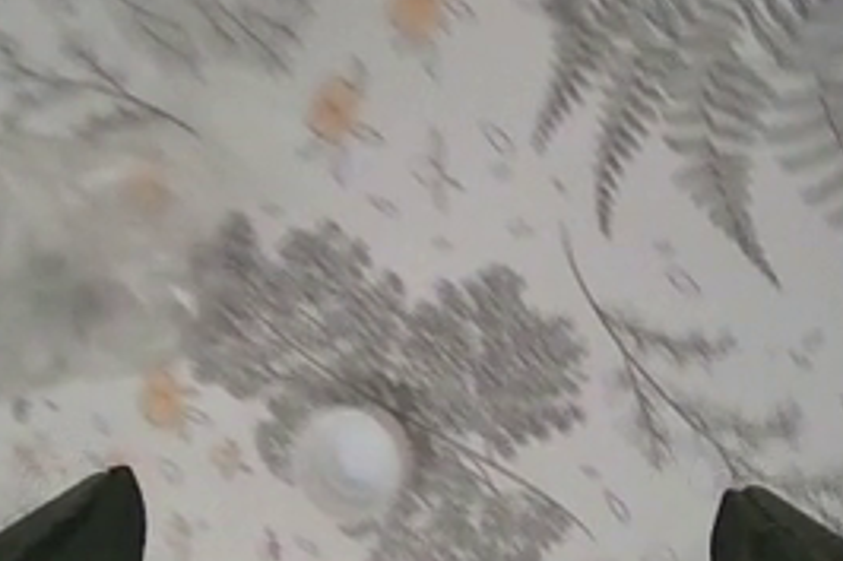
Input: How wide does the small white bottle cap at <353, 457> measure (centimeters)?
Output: 3.0
